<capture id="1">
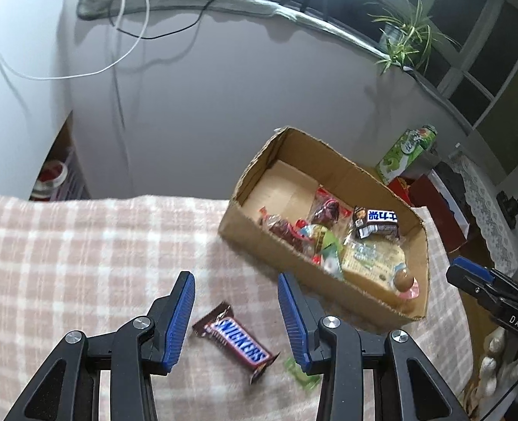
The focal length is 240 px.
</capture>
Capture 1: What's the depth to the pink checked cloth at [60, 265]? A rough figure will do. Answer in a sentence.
The pink checked cloth at [60, 265] appears at a camera distance of 0.17 m.
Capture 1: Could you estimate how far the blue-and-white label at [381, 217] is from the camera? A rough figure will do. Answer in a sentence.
The scene depth at the blue-and-white label at [381, 217] is 0.27 m.
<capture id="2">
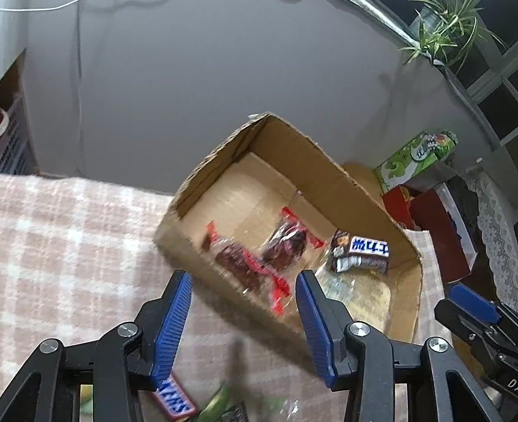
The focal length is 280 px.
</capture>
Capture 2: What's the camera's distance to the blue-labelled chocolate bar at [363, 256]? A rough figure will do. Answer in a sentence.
Seen from the camera, the blue-labelled chocolate bar at [363, 256] lies at a depth of 0.25 m.
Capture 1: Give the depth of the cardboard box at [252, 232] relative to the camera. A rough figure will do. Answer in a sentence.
From where the picture was taken, the cardboard box at [252, 232] is about 0.21 m away.
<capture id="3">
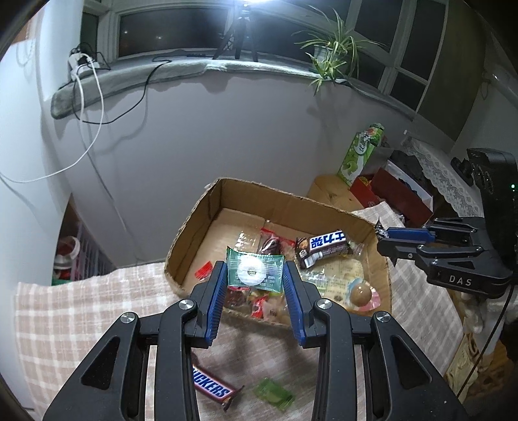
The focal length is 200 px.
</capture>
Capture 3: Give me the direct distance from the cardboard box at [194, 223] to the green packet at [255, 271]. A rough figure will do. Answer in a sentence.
A string stretched from the cardboard box at [194, 223] to the green packet at [255, 271] would measure 0.15 m.
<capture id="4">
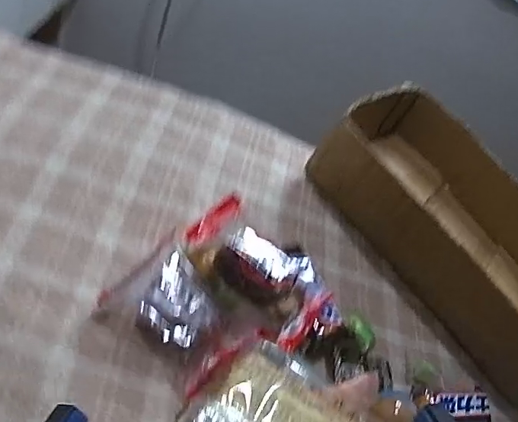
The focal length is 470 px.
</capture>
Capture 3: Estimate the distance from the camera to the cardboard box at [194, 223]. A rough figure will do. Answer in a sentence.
Seen from the camera, the cardboard box at [194, 223] lies at a depth of 0.24 m.
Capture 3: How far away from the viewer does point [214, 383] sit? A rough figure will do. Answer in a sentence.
The distance from the camera to point [214, 383] is 0.14 m.
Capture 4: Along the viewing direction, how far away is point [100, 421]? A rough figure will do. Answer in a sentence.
The scene depth at point [100, 421] is 0.19 m.
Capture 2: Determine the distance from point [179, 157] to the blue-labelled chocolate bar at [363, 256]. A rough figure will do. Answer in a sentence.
The direct distance between point [179, 157] and the blue-labelled chocolate bar at [363, 256] works out to 0.66 m.
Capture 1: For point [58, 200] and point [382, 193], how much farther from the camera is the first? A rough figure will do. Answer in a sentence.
Behind point [382, 193], at a greater camera distance, sits point [58, 200], by 0.16 m.
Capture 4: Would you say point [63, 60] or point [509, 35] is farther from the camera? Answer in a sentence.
From the camera's viewpoint, the farther of point [63, 60] and point [509, 35] is point [509, 35].
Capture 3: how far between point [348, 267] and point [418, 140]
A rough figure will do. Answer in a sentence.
The distance from point [348, 267] to point [418, 140] is 1.21 m.
